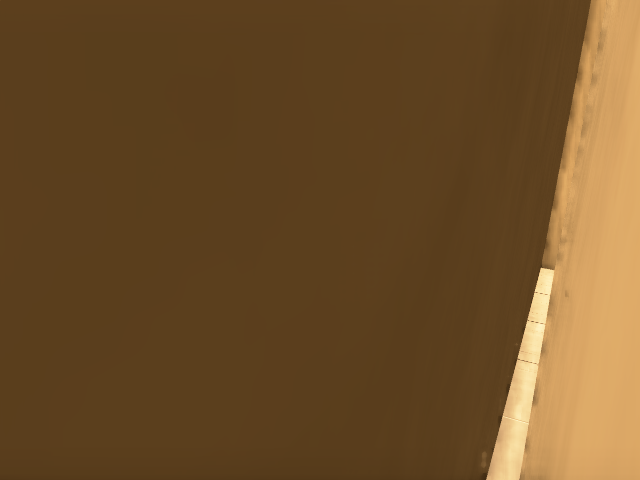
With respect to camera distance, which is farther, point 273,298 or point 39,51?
point 273,298

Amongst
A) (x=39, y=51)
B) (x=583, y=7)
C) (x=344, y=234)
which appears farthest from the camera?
(x=583, y=7)

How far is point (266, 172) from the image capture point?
0.151 metres

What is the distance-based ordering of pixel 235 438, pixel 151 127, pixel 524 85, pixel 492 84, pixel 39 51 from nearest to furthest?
pixel 39 51, pixel 151 127, pixel 235 438, pixel 492 84, pixel 524 85

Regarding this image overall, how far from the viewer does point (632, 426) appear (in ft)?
0.506

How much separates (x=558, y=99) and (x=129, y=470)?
6.450 ft

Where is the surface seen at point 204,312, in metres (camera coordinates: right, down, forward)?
(-0.027, 0.017, 0.135)

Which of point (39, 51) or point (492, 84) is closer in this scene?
point (39, 51)

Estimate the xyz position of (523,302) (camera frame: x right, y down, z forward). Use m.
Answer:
(0.778, 0.239, 2.195)

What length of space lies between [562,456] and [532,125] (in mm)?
751

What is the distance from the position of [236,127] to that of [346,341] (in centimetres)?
13.0

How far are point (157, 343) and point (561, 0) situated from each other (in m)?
1.222

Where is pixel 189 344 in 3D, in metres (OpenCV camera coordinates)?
(-0.030, 0.024, 0.132)

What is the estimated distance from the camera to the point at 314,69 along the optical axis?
167 millimetres

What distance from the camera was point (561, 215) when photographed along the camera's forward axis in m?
4.404

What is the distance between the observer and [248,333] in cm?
15.8

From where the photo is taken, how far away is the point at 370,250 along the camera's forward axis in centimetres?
24.9

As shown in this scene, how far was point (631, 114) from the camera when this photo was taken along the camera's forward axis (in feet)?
1.111

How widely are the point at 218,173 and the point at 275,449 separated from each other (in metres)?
0.104

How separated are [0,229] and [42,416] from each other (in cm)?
3.4

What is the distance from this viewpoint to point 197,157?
12.2 centimetres

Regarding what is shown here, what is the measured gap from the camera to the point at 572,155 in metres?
4.292

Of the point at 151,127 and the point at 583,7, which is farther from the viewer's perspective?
the point at 583,7
